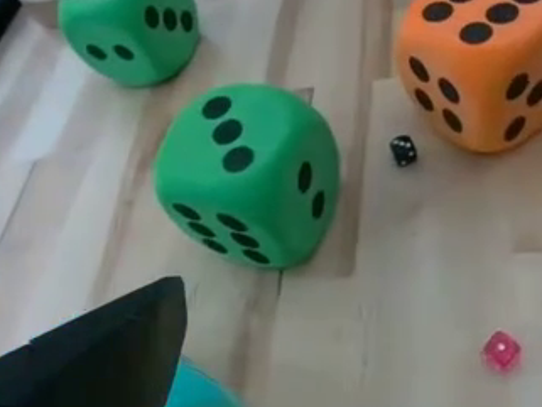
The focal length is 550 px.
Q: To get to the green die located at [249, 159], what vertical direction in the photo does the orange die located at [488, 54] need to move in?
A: down
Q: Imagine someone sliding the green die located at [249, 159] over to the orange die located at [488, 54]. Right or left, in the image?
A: right
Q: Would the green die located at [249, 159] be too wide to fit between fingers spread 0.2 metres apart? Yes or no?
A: no
